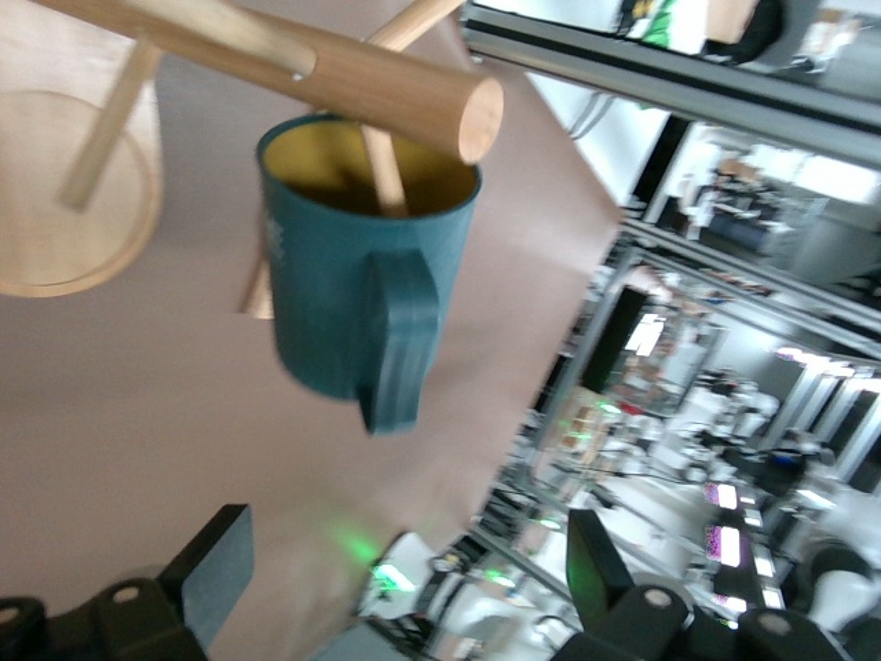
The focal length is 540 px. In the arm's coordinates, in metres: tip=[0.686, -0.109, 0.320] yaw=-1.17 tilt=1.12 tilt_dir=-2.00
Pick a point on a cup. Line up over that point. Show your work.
Cup: at (362, 281)
Where the gripper would land: left of the image
Offset right in the image ≈ 0.051 m
Offset up in the image ≈ 0.039 m
Image right, in the arm's axes = (cos(yaw), sin(yaw)) = (cos(-1.17), sin(-1.17)) = (0.390, -0.921)
Image up, in the arm's axes = (-sin(yaw), cos(yaw)) = (0.921, 0.390)
Move = offset right × image right + offset up × image up = 0.051 × (0.390, -0.921) + 0.039 × (0.921, 0.390) = (0.056, -0.032) m
Target = tip + move = (0.686, -0.109) + (0.056, -0.032) = (0.742, -0.141) m
Length of the move = √(0.056² + (-0.032)²) = 0.064 m
Already lined up (within 0.02 m)? 0.064 ≥ 0.02, so no
